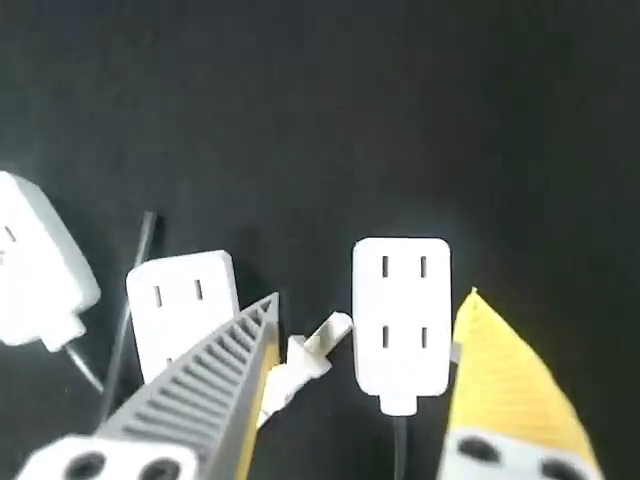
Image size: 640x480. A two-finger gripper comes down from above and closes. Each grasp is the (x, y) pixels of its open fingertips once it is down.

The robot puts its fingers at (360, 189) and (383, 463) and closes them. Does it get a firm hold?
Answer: Yes

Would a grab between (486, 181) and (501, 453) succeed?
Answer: No

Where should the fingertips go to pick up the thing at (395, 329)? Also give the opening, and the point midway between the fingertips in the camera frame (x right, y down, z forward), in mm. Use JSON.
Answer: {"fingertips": [[315, 321], [475, 321]], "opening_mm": 51, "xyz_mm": [28, 28, 146]}

